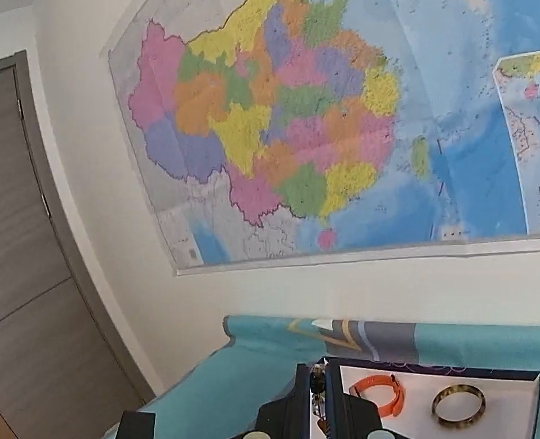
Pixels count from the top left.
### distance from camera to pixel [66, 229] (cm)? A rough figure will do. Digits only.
134

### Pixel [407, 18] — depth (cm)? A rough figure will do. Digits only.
31

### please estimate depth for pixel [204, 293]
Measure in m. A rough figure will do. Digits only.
0.80

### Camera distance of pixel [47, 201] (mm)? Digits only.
1304

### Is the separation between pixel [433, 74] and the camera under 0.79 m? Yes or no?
yes

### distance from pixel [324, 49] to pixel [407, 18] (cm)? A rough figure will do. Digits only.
11

